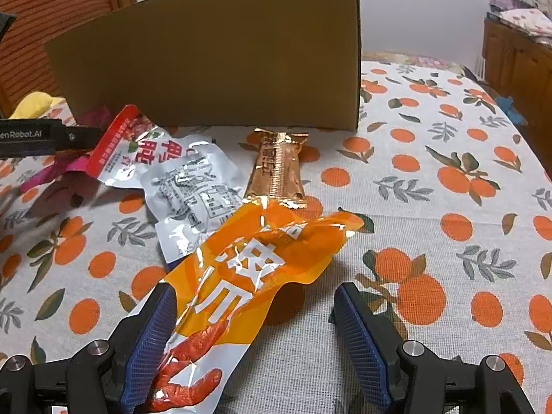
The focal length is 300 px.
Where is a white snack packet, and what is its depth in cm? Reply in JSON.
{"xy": [193, 193], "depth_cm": 16.2}
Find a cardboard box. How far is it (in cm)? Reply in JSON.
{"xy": [258, 49], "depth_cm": 19.2}
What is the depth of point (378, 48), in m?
1.754
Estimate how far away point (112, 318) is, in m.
0.132
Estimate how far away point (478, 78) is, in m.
1.507
